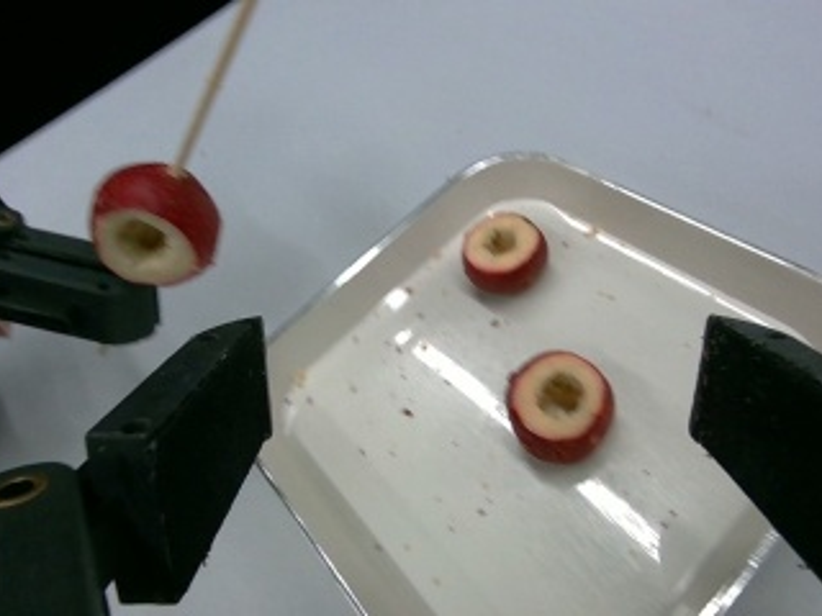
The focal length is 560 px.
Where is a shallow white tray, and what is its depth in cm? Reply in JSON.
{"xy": [461, 530], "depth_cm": 15.9}
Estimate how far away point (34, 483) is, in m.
0.06
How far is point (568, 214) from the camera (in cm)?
21.3
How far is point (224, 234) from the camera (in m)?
0.28
